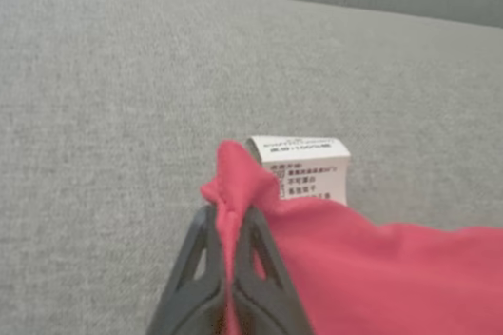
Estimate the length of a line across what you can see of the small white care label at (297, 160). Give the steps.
Real span ≈ 1.9 cm
Opposite edges: (295, 197), (299, 137)
Apparent span = √((299 − 295)² + (197 − 137)²) = 60 px
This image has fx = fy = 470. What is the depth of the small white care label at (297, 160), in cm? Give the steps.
Depth = focal length × real span ÷ apparent span = 470 × 1.9 ÷ 60 = 14.9 cm
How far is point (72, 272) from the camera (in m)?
0.116
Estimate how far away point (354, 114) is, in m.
0.184
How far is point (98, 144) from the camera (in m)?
0.147
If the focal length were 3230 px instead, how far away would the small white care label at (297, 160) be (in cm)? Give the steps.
Depth = focal length × real span ÷ apparent span = 3230 × 1.9 ÷ 60 = 102.3 cm
